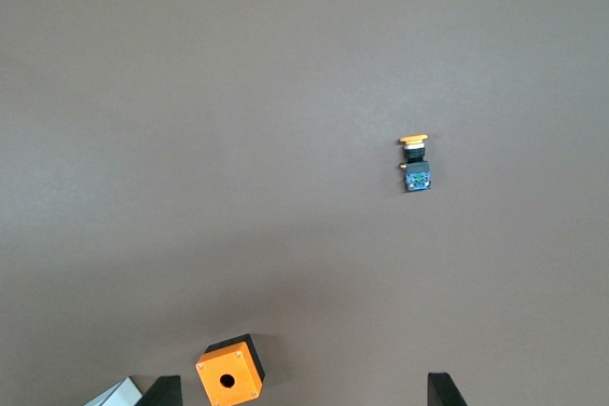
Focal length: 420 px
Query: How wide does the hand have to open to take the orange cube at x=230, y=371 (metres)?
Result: It measures about 0.087 metres.
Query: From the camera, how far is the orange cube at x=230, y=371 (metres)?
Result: 0.599 metres from the camera.
